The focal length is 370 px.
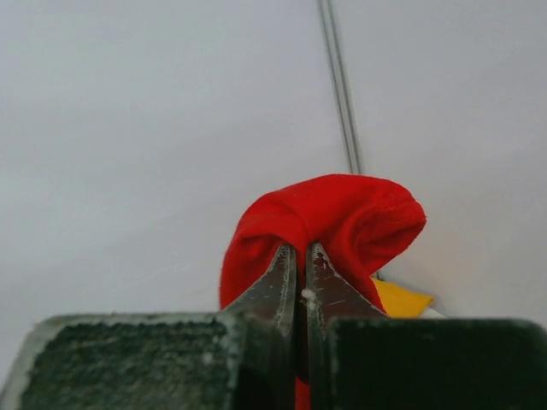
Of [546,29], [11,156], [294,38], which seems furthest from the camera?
[294,38]

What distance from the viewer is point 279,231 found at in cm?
13.3

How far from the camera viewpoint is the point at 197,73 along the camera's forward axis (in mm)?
747

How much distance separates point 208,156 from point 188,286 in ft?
0.986

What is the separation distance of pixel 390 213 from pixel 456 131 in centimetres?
62.2

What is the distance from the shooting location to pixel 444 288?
2.867 feet

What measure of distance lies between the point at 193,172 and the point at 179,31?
0.274 m

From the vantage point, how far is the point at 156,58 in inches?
27.78

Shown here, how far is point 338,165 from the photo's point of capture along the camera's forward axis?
978 millimetres

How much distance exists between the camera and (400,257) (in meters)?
0.979

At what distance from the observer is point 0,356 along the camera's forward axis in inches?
28.07

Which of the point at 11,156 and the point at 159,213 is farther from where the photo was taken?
the point at 159,213

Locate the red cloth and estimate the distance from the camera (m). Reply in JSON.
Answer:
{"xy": [323, 218], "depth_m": 0.139}

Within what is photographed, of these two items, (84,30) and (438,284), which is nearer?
(84,30)

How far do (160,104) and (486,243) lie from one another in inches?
27.71

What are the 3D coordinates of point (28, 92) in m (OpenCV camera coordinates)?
(-0.397, -0.183, 0.629)

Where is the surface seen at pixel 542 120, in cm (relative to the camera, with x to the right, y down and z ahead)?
(41.4, -13.1, 52.9)

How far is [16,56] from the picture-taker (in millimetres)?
609
